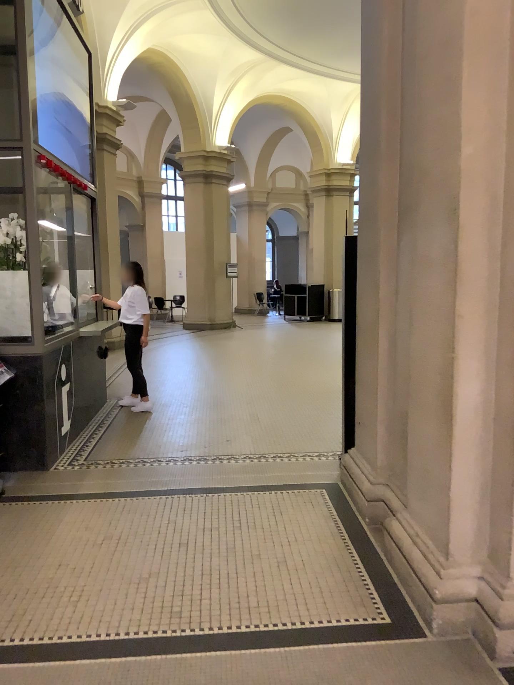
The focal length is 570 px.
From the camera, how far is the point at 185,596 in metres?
2.69

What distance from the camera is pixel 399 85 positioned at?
3.20 m

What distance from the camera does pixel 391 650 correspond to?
2.31 m

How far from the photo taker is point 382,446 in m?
3.59

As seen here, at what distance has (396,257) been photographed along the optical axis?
3344 millimetres

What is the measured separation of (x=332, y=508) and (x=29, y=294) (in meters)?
2.77

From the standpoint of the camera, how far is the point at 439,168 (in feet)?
7.97

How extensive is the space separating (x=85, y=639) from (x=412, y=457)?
5.51 feet

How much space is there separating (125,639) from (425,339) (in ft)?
6.02

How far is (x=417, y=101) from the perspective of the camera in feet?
9.75

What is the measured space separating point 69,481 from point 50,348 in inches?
42.4

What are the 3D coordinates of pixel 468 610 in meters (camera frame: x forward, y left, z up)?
(2.38, -0.88, -1.13)

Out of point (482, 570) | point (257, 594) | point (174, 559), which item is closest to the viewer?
point (482, 570)

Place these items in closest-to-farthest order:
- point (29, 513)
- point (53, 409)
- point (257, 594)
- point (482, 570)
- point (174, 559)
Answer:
point (482, 570) < point (257, 594) < point (174, 559) < point (29, 513) < point (53, 409)

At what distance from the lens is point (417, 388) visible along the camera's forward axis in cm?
270

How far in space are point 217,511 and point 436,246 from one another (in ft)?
7.20

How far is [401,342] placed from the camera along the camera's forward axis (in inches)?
129

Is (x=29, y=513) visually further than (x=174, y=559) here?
Yes

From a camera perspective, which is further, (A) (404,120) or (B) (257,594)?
(A) (404,120)

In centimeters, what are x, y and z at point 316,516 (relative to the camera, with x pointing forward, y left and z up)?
(358, -36, -111)

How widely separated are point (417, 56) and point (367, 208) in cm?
94

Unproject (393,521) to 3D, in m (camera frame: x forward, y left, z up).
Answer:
(2.94, -0.70, -0.94)
